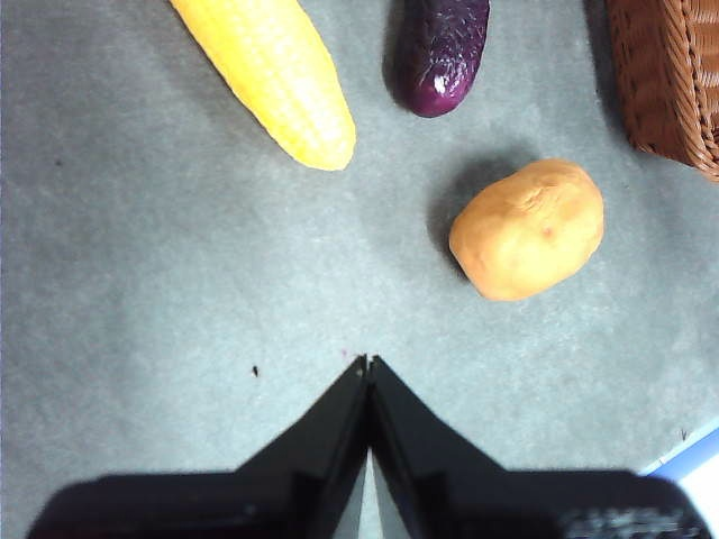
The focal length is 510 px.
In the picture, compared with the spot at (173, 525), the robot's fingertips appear higher.
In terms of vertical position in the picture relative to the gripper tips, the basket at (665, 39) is further up.
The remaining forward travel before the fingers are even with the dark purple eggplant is 5.8 inches.
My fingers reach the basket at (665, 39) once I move 6.8 inches to the right, 3.7 inches up and 8.3 inches forward.
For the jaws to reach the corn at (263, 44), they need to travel 1.6 inches to the left, 3.3 inches up and 3.8 inches forward.
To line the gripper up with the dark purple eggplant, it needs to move 1.4 inches to the right.
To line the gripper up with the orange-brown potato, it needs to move 2.8 inches to the right.
